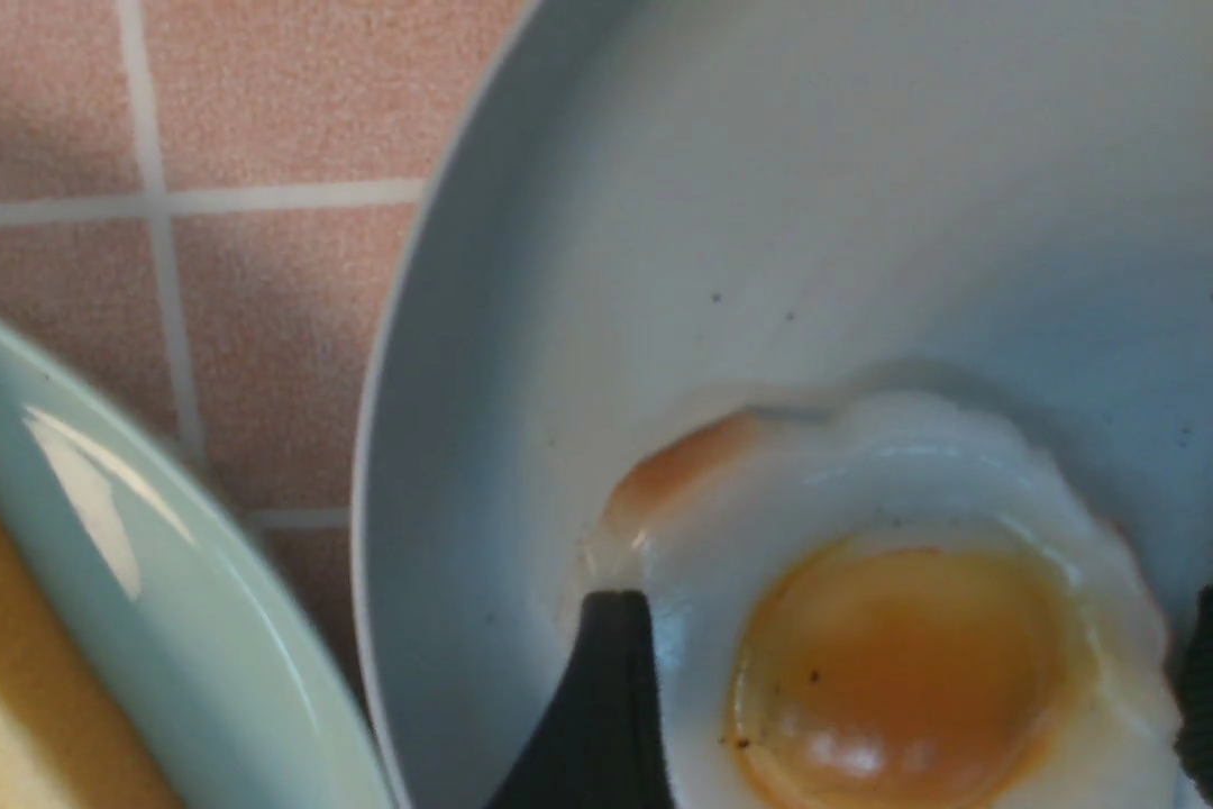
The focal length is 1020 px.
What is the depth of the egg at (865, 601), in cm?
12.0
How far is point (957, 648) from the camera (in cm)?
11.7
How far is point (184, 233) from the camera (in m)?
0.13
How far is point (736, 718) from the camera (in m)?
0.12
